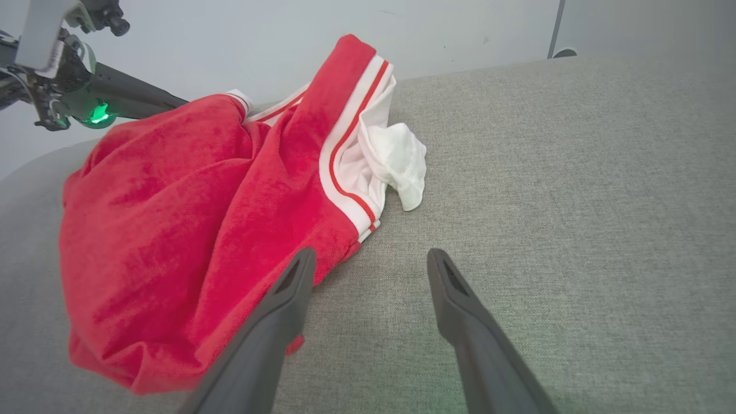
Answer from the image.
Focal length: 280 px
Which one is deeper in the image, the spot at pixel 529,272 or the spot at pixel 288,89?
The spot at pixel 288,89.
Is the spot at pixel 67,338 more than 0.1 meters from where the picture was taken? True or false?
True.
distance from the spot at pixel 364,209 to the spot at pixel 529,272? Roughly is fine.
0.10 meters.
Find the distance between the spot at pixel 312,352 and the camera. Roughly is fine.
0.15 meters.
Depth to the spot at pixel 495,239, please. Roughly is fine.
0.16 meters.
